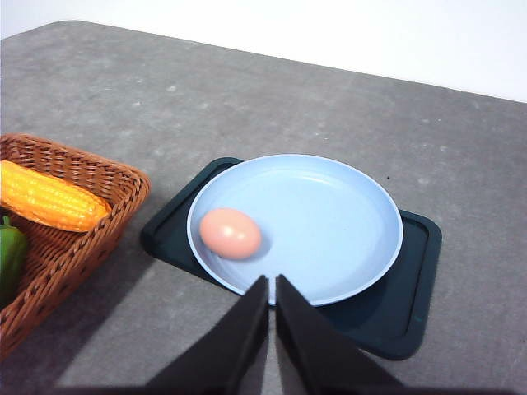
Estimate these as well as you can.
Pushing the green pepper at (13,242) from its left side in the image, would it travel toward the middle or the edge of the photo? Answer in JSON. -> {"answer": "the middle"}
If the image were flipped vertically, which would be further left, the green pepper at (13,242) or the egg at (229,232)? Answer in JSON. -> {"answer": "the green pepper"}
